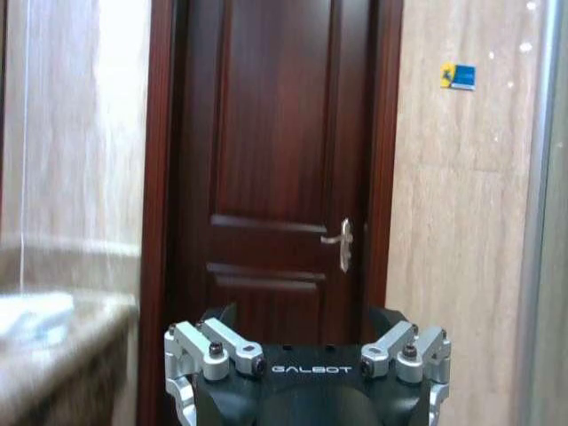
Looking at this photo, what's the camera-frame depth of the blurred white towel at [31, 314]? About 644 mm.
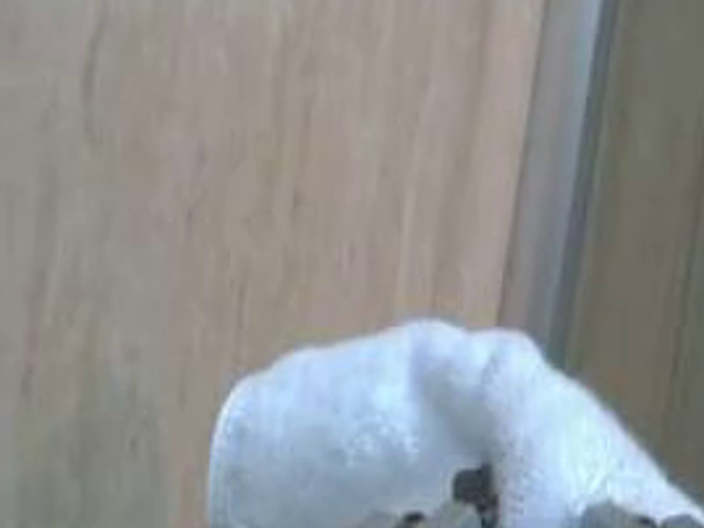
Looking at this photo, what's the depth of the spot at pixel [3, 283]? About 314 mm.
